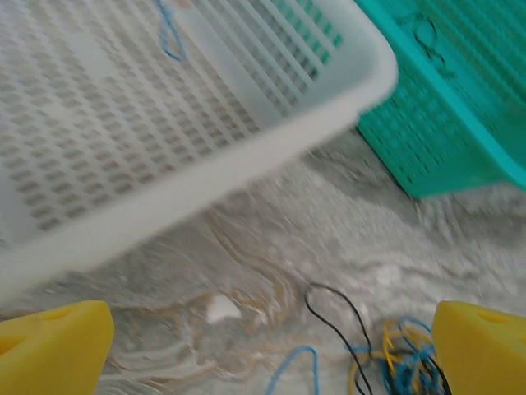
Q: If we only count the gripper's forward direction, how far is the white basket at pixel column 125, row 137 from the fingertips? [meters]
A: around 0.155 m
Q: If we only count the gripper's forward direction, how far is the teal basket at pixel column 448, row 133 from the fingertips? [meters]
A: around 0.142 m
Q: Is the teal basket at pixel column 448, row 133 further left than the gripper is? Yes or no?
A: no
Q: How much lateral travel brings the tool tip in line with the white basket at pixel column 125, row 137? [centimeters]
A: left: 10.4 cm
